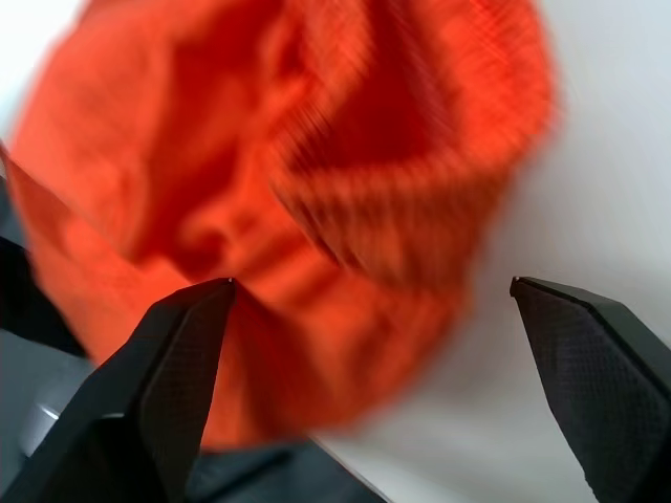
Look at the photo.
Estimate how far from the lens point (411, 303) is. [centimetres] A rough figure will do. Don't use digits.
Nine centimetres
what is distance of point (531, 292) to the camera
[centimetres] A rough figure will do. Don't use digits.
Nine centimetres
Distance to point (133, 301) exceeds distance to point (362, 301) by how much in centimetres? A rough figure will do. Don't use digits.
Two centimetres
